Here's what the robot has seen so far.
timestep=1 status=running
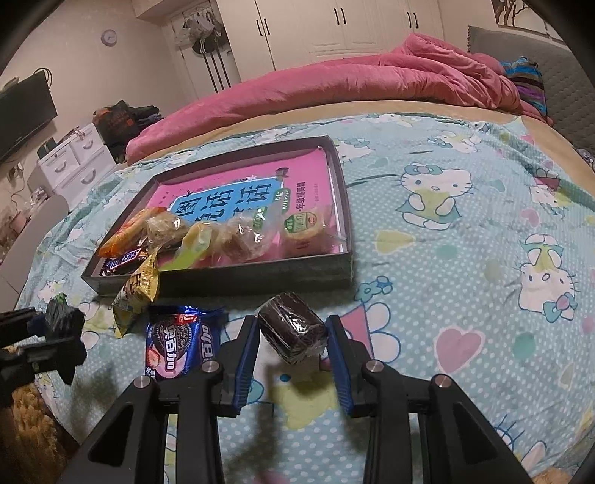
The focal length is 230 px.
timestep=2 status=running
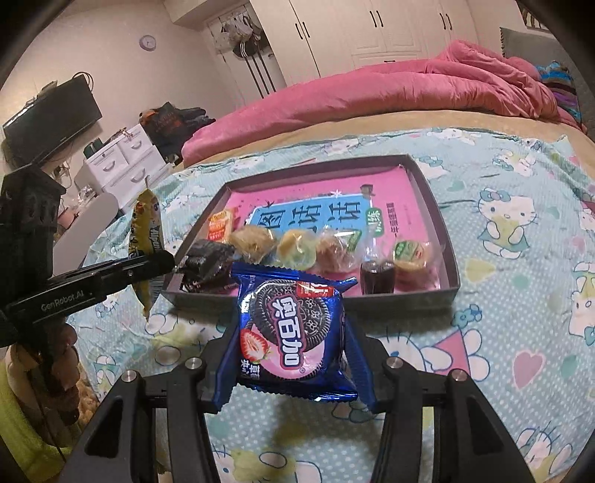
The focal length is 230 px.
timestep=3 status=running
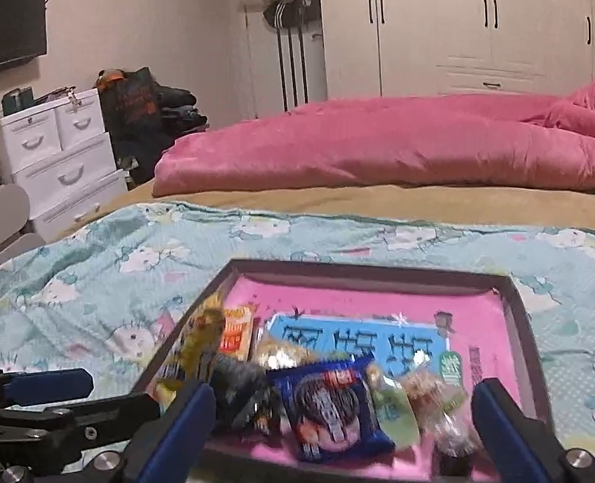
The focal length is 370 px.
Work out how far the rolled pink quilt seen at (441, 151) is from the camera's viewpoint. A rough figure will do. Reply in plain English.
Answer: The distance between the lens and the rolled pink quilt seen at (441, 151) is 65 cm.
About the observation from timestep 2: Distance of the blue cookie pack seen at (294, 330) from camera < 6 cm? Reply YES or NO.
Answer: NO
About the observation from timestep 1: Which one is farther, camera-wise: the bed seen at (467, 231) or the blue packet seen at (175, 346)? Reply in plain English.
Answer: Ranking the bed seen at (467, 231) and the blue packet seen at (175, 346) by depth, the farther comes out as the bed.
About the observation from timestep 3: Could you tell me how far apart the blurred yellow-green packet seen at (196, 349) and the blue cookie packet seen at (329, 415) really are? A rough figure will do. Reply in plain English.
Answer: Taking depth into account, the blurred yellow-green packet seen at (196, 349) and the blue cookie packet seen at (329, 415) are 9 cm apart.
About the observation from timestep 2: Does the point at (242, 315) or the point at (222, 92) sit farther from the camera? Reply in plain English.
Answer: Between the point at (242, 315) and the point at (222, 92), the object deeper in the scene is the point at (222, 92).
